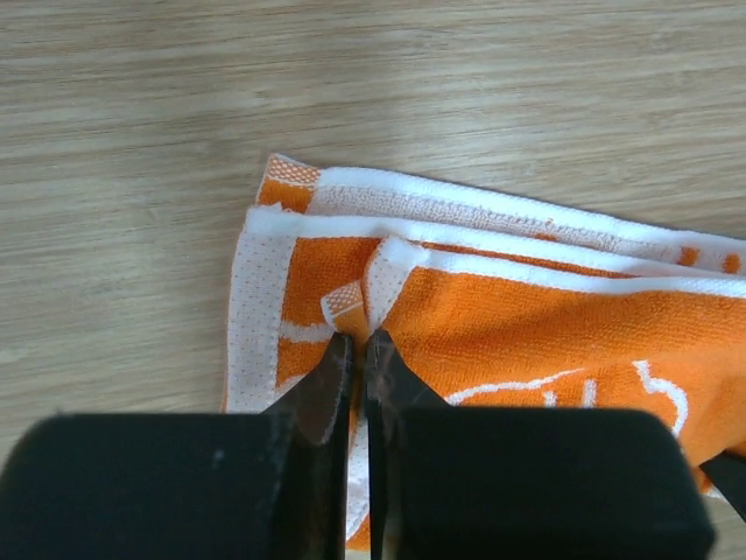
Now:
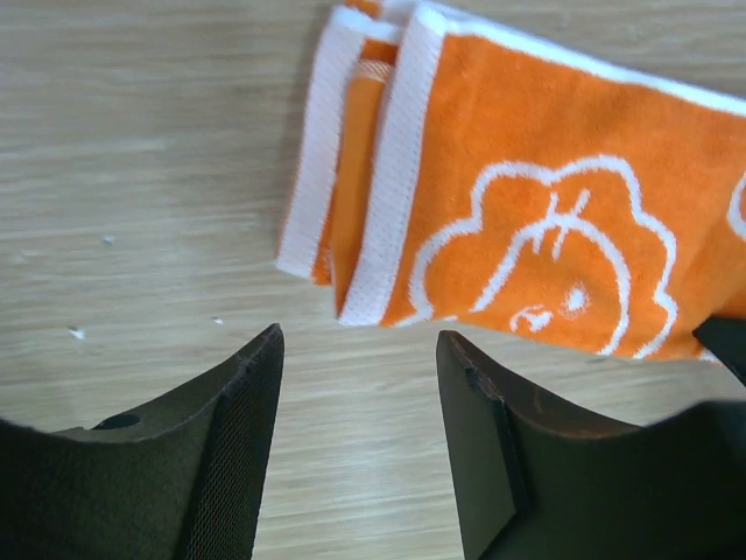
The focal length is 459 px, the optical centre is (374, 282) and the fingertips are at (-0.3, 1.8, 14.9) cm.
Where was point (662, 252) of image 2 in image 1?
[672, 409]
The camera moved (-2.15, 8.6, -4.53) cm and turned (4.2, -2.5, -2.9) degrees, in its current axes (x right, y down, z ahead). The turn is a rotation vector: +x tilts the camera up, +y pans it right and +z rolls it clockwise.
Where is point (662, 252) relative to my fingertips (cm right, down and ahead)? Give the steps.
In image 1: (672, 409)
Lens distortion: small
With the camera's turn undone = (672, 409) rotated by (-4.2, 2.5, 2.9) degrees = (701, 467)
Disparity in y = 467 − 252 = 215 px
Pixels from centre = 467 − 282 = 185 px
Depth = (focal length × move down − pixels from centre × move ahead) / disparity = (459 × 8.6 − 185 × (-4.53)) / 215 = (3947.4 − (-838.05)) / 215 = 4785.45 / 215 = 22.3 cm
Right of the camera ≈ 14.2 cm
Down from the camera ≈ -1.5 cm
Offset = (right, down, depth) − fingertips = (14.2, -1.5, 22.3) − (-0.3, 1.8, 14.9) = (14.5, -3.3, 7.4) cm
Is that point where the fingertips would close? no
